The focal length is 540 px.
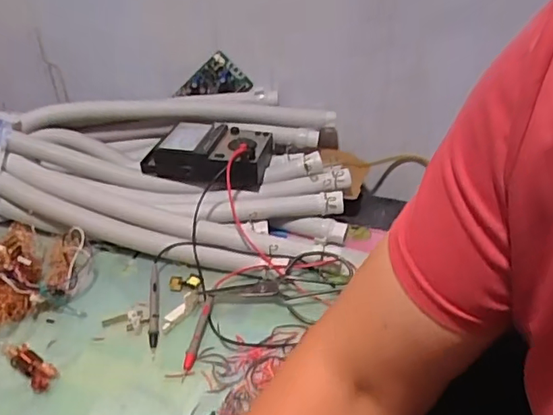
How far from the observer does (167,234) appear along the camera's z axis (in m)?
0.742

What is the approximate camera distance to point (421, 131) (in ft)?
3.339

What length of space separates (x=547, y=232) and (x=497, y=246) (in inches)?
0.98

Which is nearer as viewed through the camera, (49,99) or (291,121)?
(291,121)

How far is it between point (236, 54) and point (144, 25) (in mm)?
167

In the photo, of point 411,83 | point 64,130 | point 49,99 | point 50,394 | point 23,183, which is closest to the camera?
point 50,394

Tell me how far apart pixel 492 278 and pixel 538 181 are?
57 millimetres

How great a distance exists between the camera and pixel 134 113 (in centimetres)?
87.8

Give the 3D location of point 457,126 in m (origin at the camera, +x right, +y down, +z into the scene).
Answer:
(0.098, -0.044, 0.291)

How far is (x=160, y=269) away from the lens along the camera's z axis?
74.2 centimetres

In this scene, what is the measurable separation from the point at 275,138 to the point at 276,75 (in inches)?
6.34

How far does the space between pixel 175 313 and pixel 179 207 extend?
179mm

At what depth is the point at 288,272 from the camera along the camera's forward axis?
0.715 m

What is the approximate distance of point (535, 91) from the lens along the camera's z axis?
0.802 feet

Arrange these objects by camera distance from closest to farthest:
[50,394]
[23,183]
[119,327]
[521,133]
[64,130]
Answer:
[521,133]
[50,394]
[119,327]
[23,183]
[64,130]

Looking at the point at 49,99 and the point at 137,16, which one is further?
the point at 49,99

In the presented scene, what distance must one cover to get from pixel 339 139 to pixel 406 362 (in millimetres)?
682

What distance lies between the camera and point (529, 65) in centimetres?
25.0

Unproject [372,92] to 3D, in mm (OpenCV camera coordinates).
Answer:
(165, -197, 918)

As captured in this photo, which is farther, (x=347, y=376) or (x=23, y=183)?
(x=23, y=183)

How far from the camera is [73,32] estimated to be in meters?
1.007

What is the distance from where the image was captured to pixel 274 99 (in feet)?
3.090

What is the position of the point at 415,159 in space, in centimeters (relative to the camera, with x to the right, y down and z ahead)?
(25.7, -8.9, 98.6)
